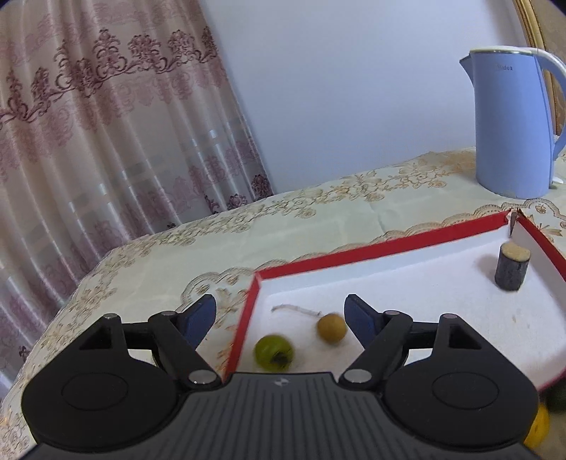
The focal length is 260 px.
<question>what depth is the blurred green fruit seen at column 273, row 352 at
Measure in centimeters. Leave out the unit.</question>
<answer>19.4</answer>
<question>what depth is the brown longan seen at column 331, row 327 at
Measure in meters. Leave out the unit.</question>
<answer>0.207</answer>
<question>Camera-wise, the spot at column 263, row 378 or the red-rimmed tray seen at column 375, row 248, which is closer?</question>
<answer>spot at column 263, row 378</answer>
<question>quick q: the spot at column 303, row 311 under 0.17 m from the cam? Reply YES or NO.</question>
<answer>NO</answer>
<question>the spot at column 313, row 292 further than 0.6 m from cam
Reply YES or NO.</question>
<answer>NO</answer>
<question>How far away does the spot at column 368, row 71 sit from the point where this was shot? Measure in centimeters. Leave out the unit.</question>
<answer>84.5</answer>
